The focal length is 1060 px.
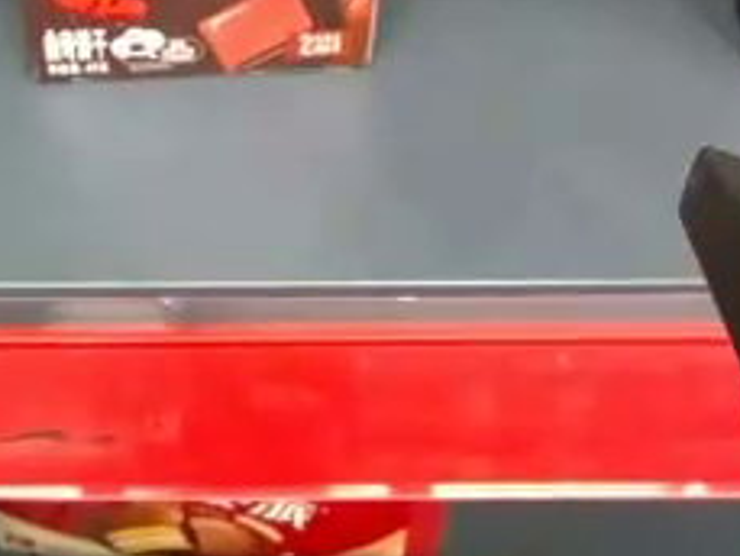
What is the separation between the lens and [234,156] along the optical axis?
256 millimetres

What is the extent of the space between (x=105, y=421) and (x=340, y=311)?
0.057 metres

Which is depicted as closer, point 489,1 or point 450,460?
point 450,460

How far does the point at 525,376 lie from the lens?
0.767 feet

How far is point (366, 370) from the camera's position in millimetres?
229

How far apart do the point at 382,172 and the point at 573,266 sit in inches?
1.94

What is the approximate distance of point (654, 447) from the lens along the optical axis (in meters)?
0.246

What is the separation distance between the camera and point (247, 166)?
25.4 cm

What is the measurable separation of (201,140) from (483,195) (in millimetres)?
69

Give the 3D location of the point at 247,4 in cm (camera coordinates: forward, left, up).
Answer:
(26.3, 3.1, 6.9)

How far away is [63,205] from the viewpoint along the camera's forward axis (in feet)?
0.789

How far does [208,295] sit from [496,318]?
0.061 metres

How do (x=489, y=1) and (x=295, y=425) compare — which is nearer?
(x=295, y=425)

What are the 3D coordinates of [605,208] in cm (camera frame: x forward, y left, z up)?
(25.3, -5.3, 1.6)

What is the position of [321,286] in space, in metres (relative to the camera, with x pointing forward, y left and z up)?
(0.230, 0.011, -0.002)

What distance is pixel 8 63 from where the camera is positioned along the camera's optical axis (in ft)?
0.904

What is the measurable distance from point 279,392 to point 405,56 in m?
0.107

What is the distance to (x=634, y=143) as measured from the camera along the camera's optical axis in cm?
27.0

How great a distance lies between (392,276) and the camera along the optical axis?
23.3cm

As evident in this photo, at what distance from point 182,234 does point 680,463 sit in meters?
0.121
